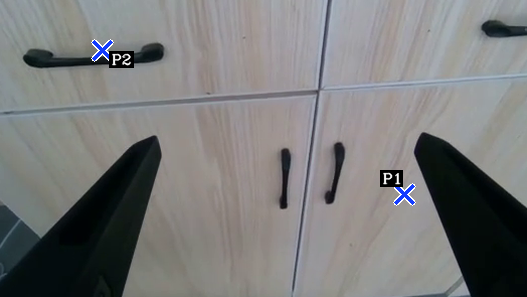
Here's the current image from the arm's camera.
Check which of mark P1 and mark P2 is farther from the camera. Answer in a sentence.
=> My answer is mark P1.
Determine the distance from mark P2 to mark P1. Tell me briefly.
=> Best guess: 53.1 centimetres.
